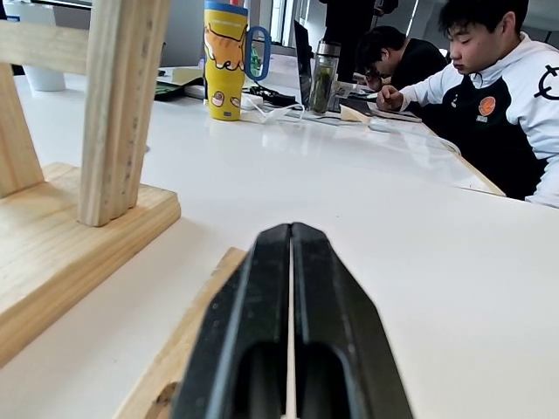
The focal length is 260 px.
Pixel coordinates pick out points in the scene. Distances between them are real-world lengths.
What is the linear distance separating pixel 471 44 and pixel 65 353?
1112mm

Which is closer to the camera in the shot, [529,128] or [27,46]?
[27,46]

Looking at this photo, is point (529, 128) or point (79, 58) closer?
point (79, 58)

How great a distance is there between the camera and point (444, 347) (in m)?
0.165

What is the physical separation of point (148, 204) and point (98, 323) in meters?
0.095

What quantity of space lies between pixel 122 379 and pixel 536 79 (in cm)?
102.8

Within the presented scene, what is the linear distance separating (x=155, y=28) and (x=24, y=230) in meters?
0.148

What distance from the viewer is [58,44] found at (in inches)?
5.98

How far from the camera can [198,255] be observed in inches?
8.13

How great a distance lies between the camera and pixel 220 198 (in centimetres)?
28.6

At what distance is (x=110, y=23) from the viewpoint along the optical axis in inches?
5.18

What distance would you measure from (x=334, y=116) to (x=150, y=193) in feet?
2.229

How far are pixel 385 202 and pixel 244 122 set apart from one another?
400 millimetres

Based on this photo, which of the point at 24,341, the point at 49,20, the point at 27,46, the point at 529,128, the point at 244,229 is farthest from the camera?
the point at 529,128

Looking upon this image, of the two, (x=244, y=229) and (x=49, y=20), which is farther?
(x=49, y=20)

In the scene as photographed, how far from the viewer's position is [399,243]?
258 mm

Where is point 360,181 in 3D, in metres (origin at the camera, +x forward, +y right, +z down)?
(0.382, 0.109, -0.059)

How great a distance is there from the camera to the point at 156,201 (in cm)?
21.8

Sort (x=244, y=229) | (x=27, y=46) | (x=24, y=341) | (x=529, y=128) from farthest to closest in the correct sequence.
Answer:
(x=529, y=128)
(x=244, y=229)
(x=27, y=46)
(x=24, y=341)

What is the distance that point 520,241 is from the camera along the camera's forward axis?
11.42 inches

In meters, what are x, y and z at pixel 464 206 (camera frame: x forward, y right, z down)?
(0.352, 0.237, -0.021)

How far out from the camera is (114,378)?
5.00 inches

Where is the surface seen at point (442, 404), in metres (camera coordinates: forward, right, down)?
(0.136, 0.081, 0.094)
